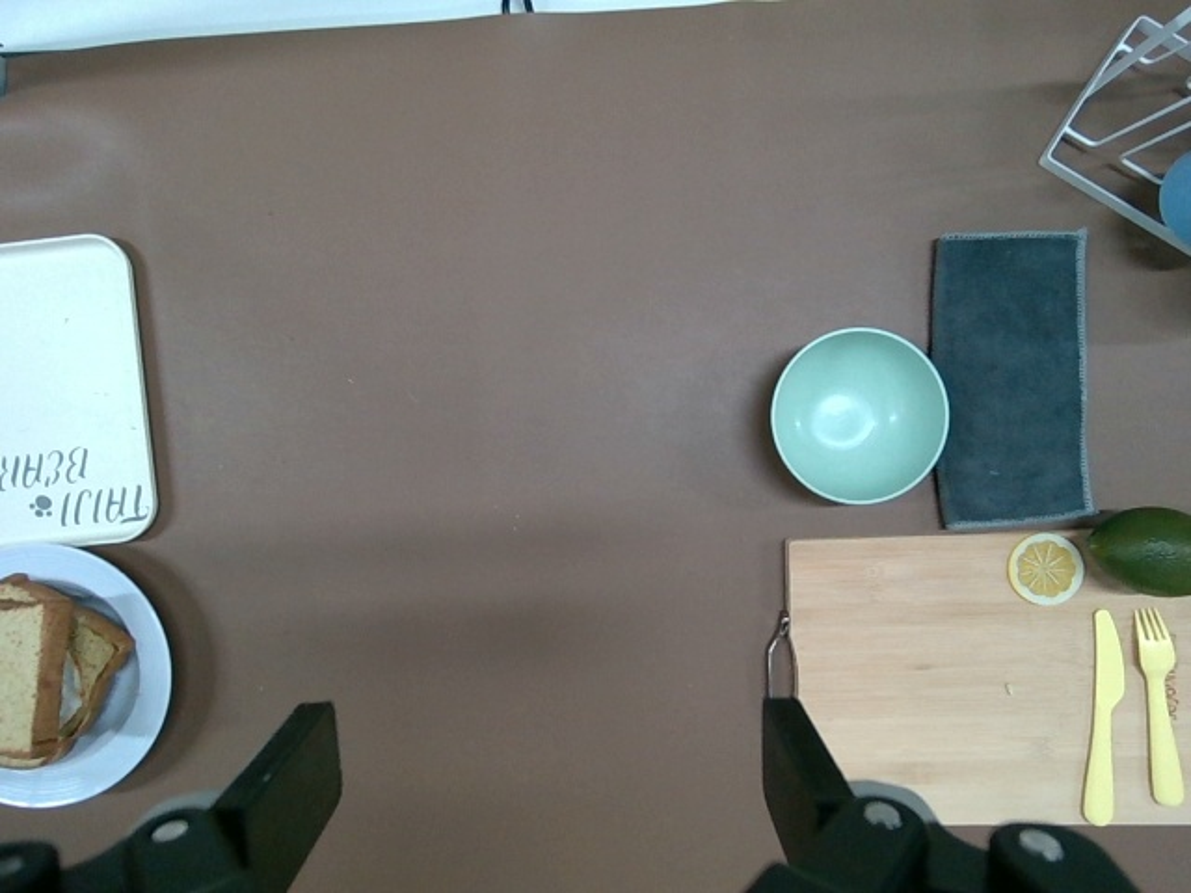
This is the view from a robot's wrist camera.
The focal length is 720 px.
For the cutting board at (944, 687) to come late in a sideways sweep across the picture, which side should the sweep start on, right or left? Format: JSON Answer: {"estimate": "left"}
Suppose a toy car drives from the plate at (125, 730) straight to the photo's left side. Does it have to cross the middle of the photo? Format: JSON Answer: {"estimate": "no"}
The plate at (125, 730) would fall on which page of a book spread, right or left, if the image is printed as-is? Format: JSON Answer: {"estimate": "left"}
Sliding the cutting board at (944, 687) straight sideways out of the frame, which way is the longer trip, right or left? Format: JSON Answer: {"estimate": "left"}
